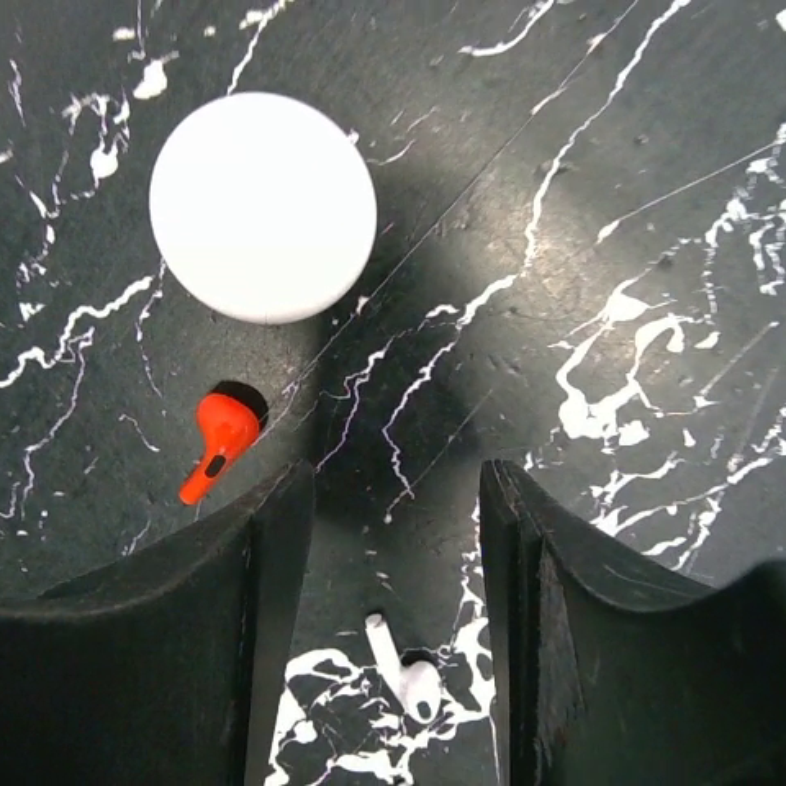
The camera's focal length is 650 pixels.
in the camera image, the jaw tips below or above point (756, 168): Below.
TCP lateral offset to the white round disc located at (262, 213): Left by 2.8 cm.
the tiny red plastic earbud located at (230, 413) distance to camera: 16.1 cm.
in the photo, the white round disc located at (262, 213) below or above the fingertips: Above.
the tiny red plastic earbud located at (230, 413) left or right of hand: Left.
